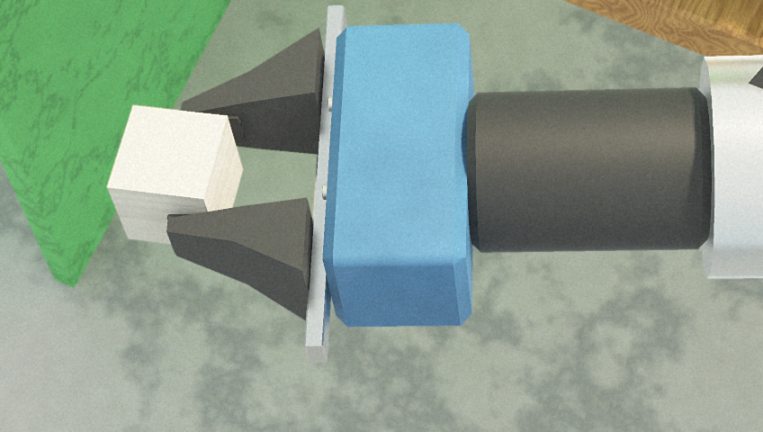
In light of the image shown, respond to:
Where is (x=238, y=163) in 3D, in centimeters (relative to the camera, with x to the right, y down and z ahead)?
(-4.9, -1.8, 62.6)

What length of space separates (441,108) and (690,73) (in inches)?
45.84

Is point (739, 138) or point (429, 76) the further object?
point (429, 76)

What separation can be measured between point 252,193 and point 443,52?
1.076m

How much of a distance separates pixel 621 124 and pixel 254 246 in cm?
12.1

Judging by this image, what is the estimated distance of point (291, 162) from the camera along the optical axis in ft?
5.518

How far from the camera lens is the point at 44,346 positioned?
5.290 feet

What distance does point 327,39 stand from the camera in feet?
2.070

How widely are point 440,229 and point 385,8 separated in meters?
1.193

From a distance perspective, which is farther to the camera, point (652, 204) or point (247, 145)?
point (247, 145)

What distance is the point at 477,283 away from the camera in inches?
64.48

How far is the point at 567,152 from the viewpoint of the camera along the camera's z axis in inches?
22.63

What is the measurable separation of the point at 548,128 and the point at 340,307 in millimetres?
88

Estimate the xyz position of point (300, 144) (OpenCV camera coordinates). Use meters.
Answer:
(-0.028, -0.025, 0.630)

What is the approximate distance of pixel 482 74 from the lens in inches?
67.62

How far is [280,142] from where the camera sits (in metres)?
0.629

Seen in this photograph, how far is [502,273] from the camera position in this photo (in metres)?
1.642

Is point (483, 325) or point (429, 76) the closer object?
point (429, 76)

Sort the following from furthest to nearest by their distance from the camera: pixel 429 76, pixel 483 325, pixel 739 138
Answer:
pixel 483 325, pixel 429 76, pixel 739 138

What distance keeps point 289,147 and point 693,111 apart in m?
0.141

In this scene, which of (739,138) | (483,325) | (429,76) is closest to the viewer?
(739,138)

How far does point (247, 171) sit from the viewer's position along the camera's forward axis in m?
1.678

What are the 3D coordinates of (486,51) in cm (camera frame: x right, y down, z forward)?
(9.8, -15.4, 172.7)
